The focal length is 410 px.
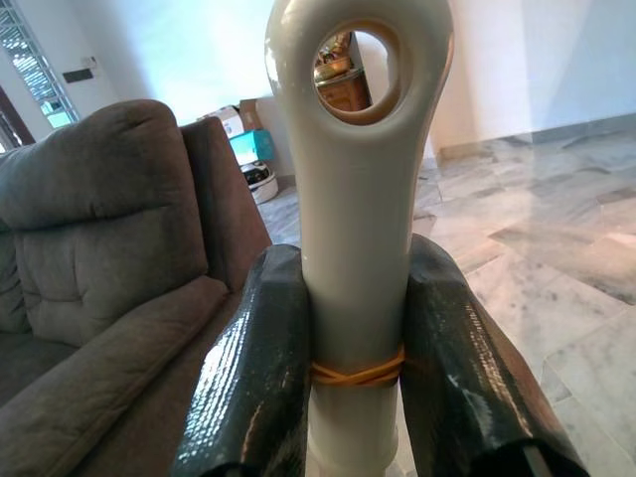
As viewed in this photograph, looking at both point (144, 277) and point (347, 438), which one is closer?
point (347, 438)

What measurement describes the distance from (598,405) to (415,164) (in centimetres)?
110.9

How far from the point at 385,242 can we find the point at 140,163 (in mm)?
853

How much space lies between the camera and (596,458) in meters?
0.823

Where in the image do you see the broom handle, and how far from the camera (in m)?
(352, 150), 0.061 m

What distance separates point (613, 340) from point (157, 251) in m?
1.136

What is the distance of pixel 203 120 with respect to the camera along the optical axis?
93.7 centimetres

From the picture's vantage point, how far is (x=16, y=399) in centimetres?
77.8

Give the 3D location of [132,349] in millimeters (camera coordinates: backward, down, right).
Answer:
(-778, 213, -360)

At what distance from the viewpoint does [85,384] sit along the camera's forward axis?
75.5 centimetres

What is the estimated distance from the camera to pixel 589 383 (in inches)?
37.86

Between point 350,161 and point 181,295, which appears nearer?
point 350,161

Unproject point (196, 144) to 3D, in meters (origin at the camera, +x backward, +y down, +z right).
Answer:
(-0.912, -0.211, -0.278)

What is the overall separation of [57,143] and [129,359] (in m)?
0.501

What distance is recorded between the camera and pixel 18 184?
99.2 centimetres

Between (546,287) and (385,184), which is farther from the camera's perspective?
(546,287)

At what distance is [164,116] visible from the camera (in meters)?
0.862

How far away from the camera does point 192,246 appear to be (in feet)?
2.869
